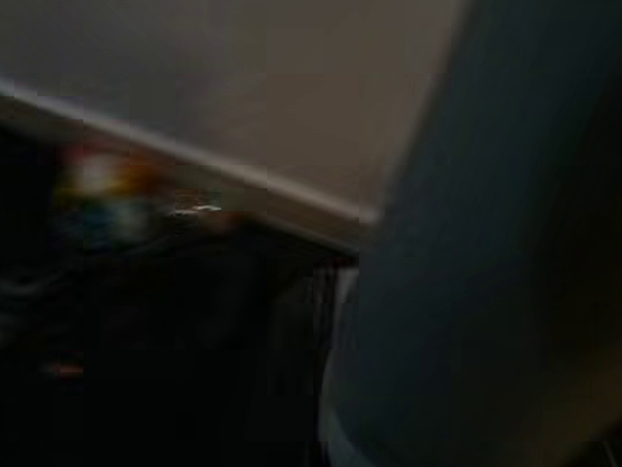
Question: How far is the spot at (131, 127) located from the spot at (491, 381)?
A) 74.1 cm
B) 107.7 cm
Answer: A

Question: From where this photo was taken, how far away is the spot at (394, 371)?
A) 12.5 cm
B) 6.2 cm
Answer: B

Question: For the log: distance between the spot at (517, 15) and the spot at (269, 194)?
A) 67.3 cm
B) 98.6 cm
C) 144.3 cm
D) 211.3 cm
Answer: A

